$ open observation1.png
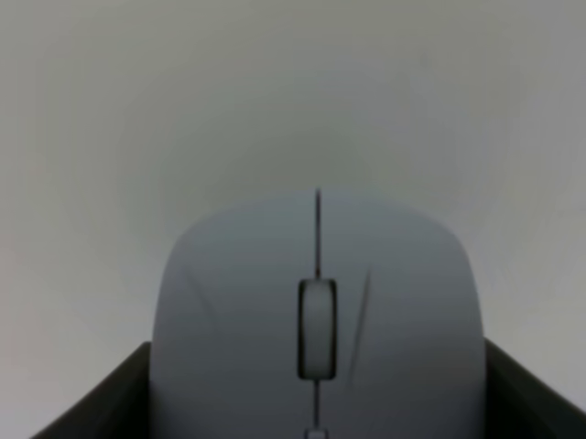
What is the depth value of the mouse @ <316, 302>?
88mm
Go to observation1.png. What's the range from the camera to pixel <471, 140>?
168mm
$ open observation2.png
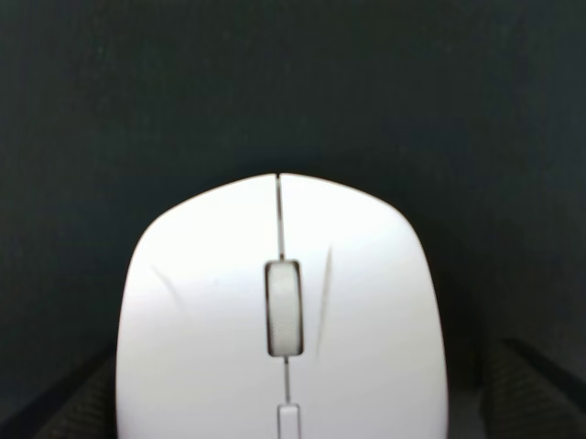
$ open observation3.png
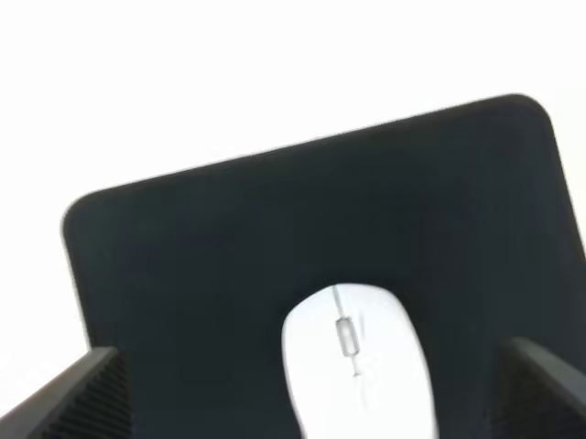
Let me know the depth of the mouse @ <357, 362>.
238mm
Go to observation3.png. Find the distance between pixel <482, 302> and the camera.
251mm
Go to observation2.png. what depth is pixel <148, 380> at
92mm
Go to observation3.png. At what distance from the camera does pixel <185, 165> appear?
244mm
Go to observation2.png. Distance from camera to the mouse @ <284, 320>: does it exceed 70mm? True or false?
true
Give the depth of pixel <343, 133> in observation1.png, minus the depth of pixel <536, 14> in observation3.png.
-87mm
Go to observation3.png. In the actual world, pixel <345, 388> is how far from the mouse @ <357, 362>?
12mm
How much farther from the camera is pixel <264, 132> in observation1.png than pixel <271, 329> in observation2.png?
76mm
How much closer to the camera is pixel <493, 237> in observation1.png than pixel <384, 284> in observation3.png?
71mm
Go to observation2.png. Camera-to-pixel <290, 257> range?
92mm
